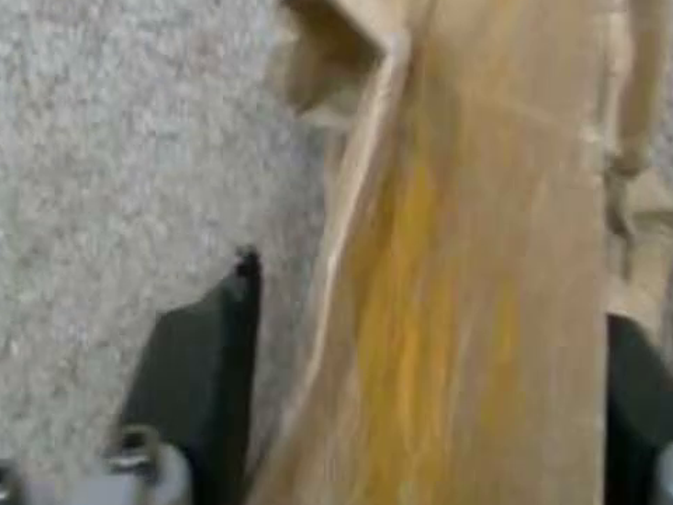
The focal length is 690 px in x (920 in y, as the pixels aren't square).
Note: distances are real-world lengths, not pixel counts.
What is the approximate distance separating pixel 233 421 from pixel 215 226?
1.98 inches

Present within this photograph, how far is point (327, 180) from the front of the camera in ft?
0.479

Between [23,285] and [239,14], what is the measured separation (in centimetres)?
6.5

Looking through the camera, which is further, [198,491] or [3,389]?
[3,389]

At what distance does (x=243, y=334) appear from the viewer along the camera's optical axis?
0.114 metres

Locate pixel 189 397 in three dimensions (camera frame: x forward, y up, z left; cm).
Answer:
(9.4, -1.5, 2.0)

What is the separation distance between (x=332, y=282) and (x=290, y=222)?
0.085 ft

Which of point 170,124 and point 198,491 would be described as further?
point 170,124

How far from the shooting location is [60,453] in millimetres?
134

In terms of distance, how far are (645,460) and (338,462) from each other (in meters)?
0.052

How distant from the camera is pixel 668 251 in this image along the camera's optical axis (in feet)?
0.450

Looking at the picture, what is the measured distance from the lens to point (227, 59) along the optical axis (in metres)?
0.154

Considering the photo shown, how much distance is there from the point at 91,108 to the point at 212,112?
2.7 cm

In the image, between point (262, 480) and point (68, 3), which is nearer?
point (262, 480)

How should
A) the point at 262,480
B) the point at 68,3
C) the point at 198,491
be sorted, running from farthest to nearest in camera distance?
the point at 68,3
the point at 262,480
the point at 198,491

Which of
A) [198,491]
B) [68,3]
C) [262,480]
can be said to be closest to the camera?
[198,491]

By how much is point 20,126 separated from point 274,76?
5.7 centimetres

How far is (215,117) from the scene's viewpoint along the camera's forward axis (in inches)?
5.95

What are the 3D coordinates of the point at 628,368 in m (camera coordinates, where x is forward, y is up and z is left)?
(0.100, -0.013, -0.043)

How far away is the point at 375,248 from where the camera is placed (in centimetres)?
12.2

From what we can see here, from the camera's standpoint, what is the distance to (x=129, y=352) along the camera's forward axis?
0.139m

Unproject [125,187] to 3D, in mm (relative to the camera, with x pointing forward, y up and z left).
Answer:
(148, 10, 46)

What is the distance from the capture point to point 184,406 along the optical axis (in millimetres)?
93
